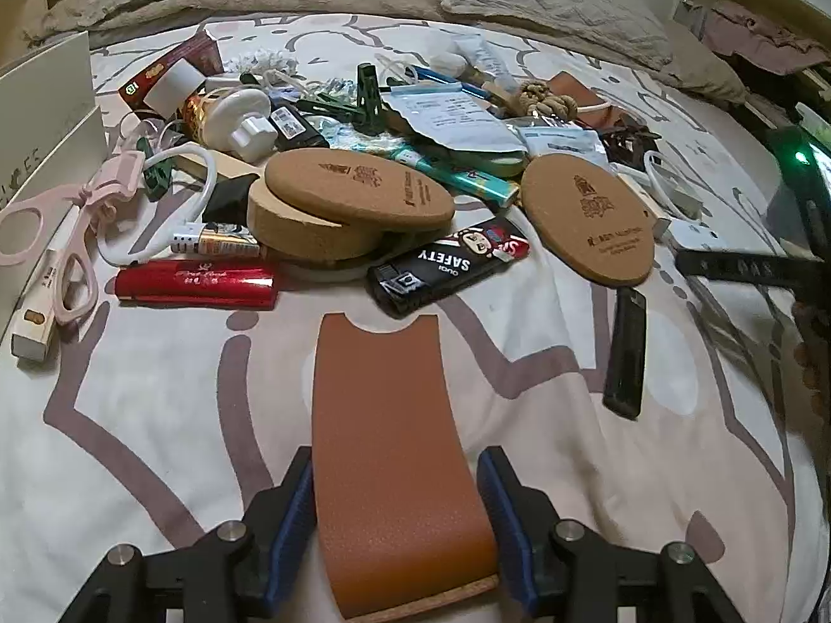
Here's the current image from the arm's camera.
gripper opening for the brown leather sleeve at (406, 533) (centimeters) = 4.5
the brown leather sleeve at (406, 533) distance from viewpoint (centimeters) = 9.3
